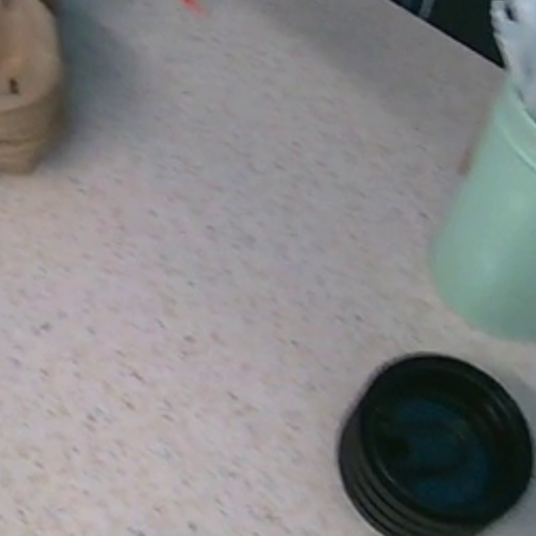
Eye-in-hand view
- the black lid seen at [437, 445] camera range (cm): 41.9
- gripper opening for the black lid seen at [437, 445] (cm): 8.3
